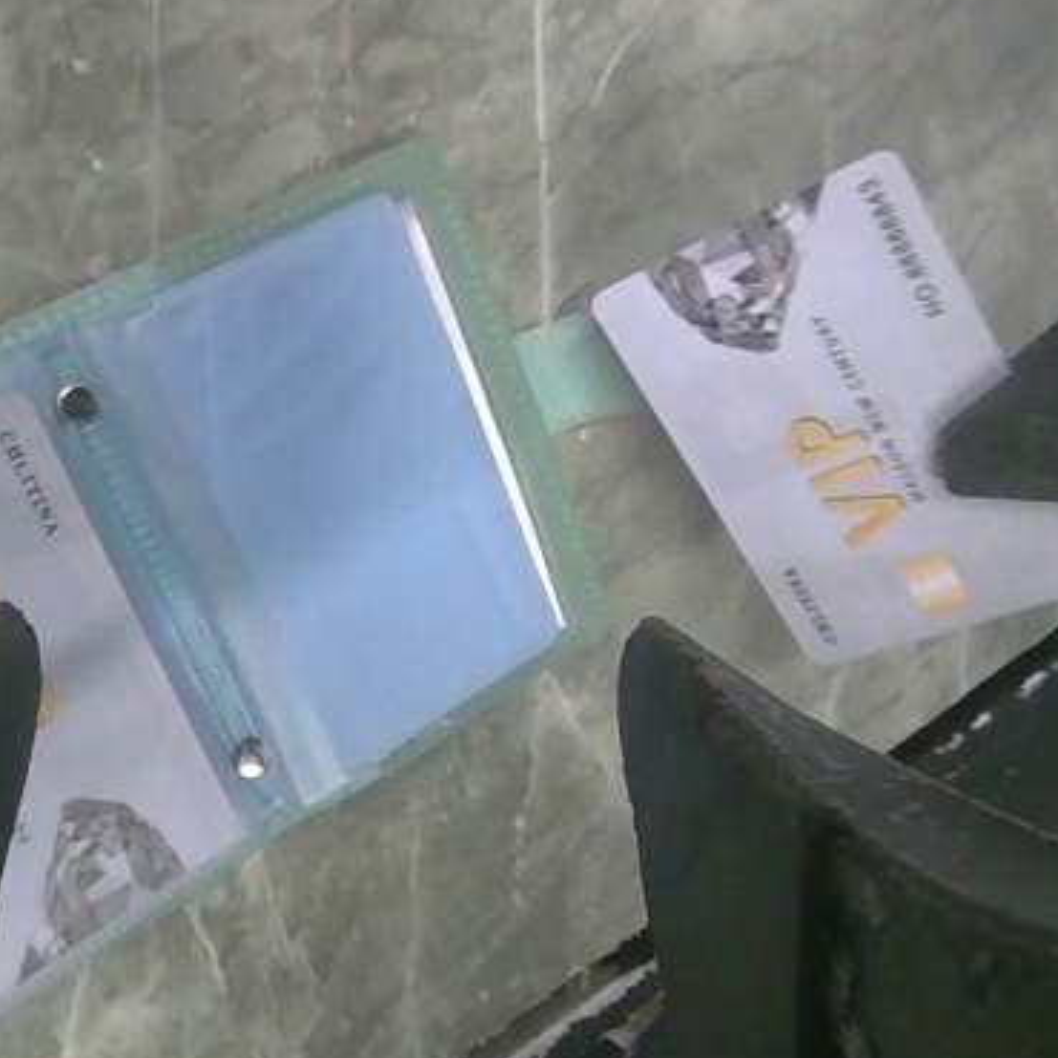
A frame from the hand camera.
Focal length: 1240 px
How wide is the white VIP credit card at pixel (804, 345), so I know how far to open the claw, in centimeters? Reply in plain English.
The estimated width of the white VIP credit card at pixel (804, 345) is 5.3 centimeters.
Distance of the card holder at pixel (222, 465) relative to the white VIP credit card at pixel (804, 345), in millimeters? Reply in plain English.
The actual distance between the white VIP credit card at pixel (804, 345) and the card holder at pixel (222, 465) is close to 98 millimeters.
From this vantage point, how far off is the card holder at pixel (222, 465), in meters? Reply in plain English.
The card holder at pixel (222, 465) is at a depth of 0.208 meters.
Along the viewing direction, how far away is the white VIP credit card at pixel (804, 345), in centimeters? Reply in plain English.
The white VIP credit card at pixel (804, 345) has a depth from the camera of 20.3 centimeters.
